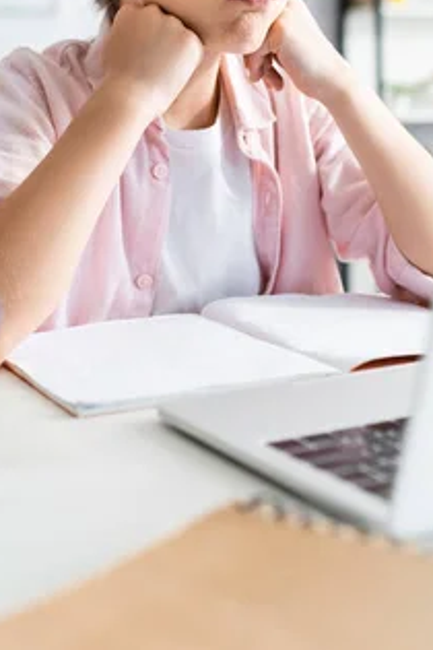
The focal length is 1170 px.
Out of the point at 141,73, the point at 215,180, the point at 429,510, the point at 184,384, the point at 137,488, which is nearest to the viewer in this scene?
the point at 429,510

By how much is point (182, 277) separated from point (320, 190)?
0.21 meters

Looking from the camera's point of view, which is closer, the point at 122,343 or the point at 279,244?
the point at 122,343

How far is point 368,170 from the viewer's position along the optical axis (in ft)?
3.73

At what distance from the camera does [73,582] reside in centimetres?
46

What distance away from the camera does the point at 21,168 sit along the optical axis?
107 cm

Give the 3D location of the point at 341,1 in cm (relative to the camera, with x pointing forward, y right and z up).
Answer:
(352, 38, 99)

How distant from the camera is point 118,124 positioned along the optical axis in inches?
38.8

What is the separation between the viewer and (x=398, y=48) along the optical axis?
3647 millimetres

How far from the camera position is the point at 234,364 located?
80 cm

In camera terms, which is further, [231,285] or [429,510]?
[231,285]

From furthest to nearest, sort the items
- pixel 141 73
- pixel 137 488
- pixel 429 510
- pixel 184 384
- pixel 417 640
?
pixel 141 73 → pixel 184 384 → pixel 137 488 → pixel 429 510 → pixel 417 640

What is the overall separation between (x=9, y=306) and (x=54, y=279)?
0.18ft

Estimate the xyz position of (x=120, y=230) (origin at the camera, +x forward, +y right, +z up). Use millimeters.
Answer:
(1170, -96, 95)

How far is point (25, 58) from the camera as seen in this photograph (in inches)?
47.6

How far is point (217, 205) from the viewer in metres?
1.22

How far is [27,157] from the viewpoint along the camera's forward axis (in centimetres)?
109

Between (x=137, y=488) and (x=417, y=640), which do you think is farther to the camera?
(x=137, y=488)

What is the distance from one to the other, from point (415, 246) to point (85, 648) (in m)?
0.78

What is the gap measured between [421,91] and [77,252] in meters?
2.86

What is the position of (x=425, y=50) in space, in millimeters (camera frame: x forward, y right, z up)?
(3688, 674, 880)

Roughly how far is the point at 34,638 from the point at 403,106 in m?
3.32

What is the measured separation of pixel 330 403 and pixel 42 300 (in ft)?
0.98
